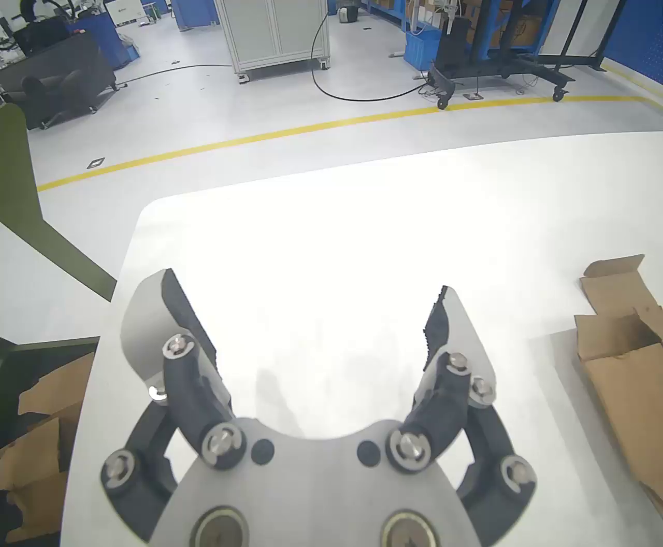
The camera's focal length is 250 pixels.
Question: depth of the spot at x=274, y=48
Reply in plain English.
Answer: Roughly 8 ft from the viewpoint.

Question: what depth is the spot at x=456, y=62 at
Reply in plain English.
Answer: Approximately 6 ft.

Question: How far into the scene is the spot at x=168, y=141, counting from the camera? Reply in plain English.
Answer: Depth: 7 ft.

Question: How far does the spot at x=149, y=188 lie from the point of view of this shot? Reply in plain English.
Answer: Depth: 5 ft.

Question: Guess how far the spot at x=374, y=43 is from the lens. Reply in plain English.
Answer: Depth: 9 ft.

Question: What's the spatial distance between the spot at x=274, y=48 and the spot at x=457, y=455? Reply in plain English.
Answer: Approximately 11 ft.

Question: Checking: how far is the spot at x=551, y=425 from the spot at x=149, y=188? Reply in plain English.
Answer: I'd say 7 ft.

